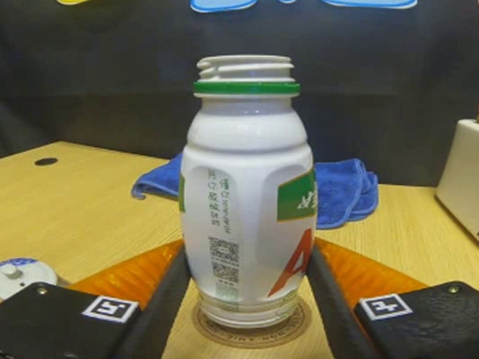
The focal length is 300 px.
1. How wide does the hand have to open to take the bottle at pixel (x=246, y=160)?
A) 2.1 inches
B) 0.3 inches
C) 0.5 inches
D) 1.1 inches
A)
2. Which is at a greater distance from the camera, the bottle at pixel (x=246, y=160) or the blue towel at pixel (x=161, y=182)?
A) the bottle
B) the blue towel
B)
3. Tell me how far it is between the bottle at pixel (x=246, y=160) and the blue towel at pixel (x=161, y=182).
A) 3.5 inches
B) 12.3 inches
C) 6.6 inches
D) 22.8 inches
B)
